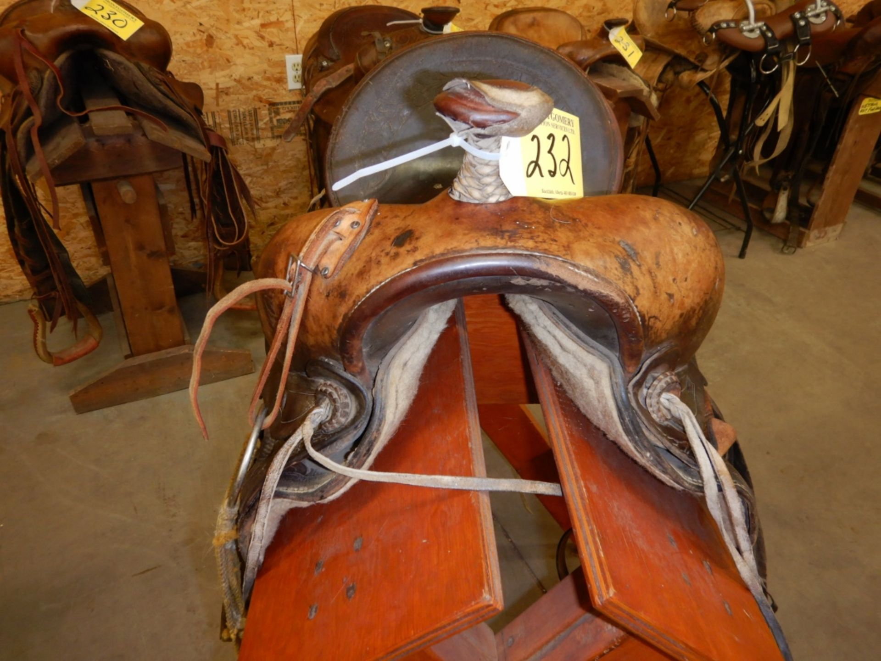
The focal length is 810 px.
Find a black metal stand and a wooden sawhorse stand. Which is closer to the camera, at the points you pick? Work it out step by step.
Black metal stand: at (732, 150), depth ≈ 255.3 cm
Wooden sawhorse stand: at (133, 250), depth ≈ 175.5 cm
Compare the depths: 175.5 < 255.3
Closer: wooden sawhorse stand
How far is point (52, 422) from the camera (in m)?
1.822
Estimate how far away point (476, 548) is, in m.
0.763
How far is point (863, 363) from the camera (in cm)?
213.5
